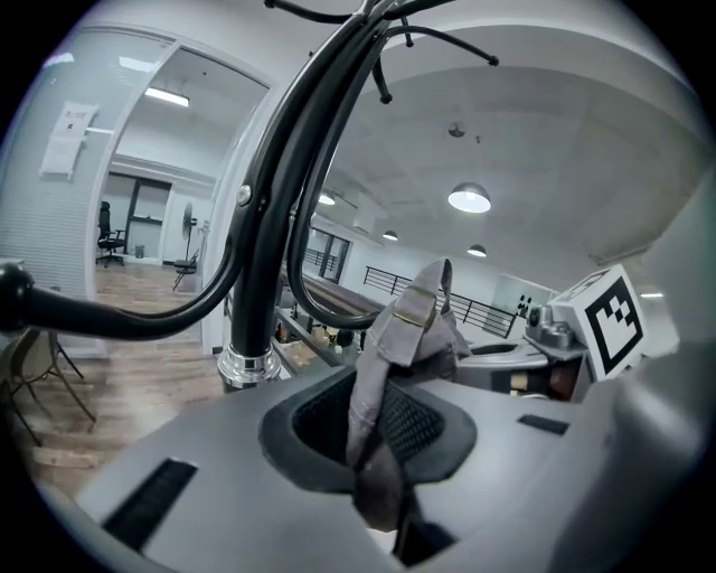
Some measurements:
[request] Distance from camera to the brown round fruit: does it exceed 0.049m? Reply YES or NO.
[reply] There isn't a brown round fruit in this view.
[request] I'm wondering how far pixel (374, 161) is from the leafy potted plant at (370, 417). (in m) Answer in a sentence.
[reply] I don't see the leafy potted plant anywhere in the frame.
[request] What distance is there between the grey cap at (408, 335) and pixel (262, 227)? (in m) Tell me briefly.
[reply] About 0.1m apart.
